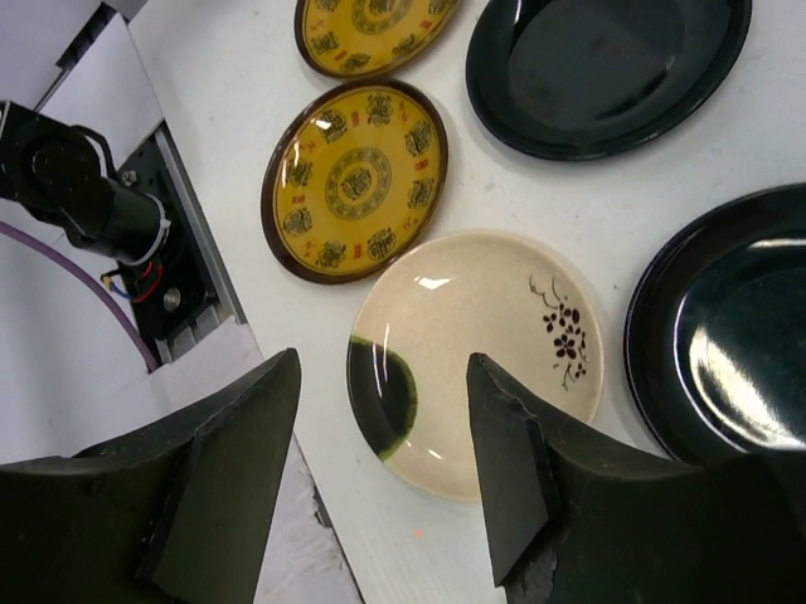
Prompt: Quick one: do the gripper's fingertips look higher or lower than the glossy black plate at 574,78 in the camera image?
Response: lower

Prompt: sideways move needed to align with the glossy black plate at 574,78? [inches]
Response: 4.2 inches to the right

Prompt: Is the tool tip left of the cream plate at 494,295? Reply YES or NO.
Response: YES

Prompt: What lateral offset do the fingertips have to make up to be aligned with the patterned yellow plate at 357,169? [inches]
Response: 1.1 inches to the left

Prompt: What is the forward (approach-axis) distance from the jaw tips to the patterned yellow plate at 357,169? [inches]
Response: approx. 8.6 inches

